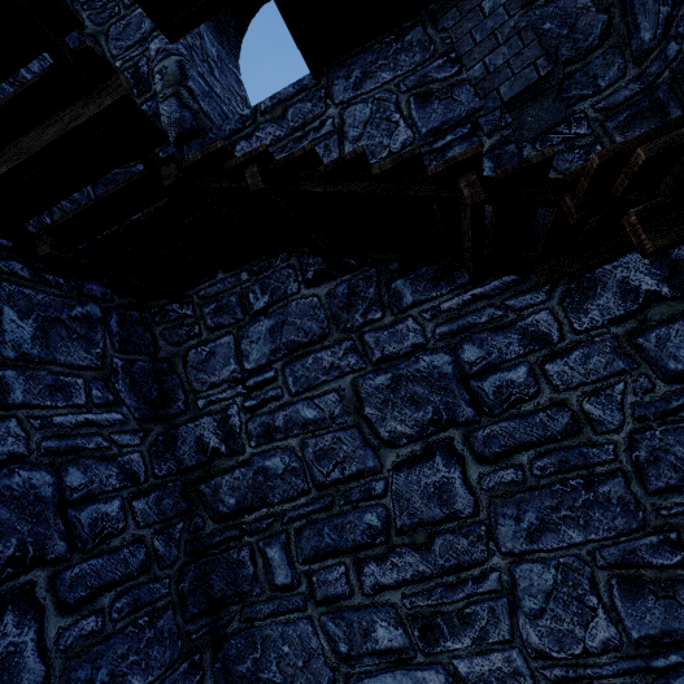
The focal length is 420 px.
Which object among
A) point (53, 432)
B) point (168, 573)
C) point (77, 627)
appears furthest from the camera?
point (168, 573)

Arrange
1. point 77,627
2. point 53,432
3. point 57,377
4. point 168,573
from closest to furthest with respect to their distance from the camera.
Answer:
point 77,627, point 53,432, point 57,377, point 168,573

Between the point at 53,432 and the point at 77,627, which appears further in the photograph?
the point at 53,432

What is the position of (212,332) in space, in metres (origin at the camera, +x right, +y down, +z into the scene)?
(-1.55, -0.10, 5.01)

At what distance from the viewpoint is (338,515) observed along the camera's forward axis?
422 centimetres

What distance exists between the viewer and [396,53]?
478 cm

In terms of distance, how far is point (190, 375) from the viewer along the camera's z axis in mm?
5022

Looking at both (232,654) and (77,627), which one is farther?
(232,654)

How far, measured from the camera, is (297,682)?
4.10 m

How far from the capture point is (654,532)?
3.38m

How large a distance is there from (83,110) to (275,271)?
232 centimetres

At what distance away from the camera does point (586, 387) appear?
3698 mm

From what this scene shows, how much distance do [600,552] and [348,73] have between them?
5573 mm

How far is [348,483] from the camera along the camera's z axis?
4237 millimetres

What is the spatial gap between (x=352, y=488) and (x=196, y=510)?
183cm

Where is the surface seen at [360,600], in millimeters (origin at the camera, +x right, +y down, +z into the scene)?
(183, 2560, 4030)

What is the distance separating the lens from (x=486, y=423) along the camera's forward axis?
12.8 ft

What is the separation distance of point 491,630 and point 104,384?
4458mm

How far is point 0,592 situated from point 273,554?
2284 mm

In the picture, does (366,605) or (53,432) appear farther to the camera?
(366,605)

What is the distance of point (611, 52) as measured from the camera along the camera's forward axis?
3.98 metres

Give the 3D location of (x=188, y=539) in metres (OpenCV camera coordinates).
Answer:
(-1.67, 2.17, 4.51)

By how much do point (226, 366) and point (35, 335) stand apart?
1818mm
